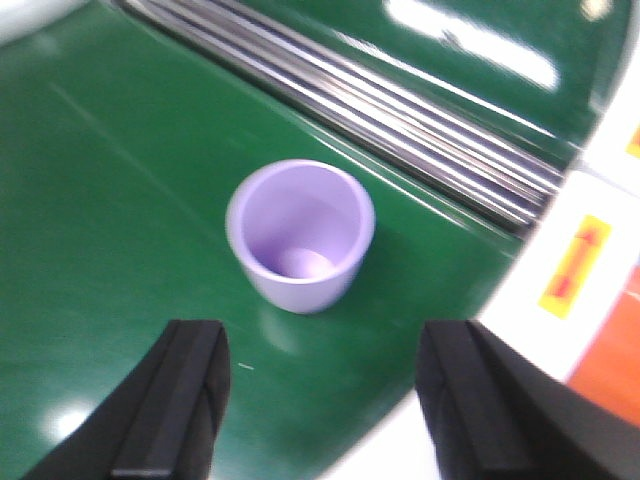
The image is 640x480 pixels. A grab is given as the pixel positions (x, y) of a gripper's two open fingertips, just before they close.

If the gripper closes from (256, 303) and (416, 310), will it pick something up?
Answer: No

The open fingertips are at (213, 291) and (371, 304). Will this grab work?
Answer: No

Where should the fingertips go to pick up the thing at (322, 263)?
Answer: [[238, 271], [363, 268]]

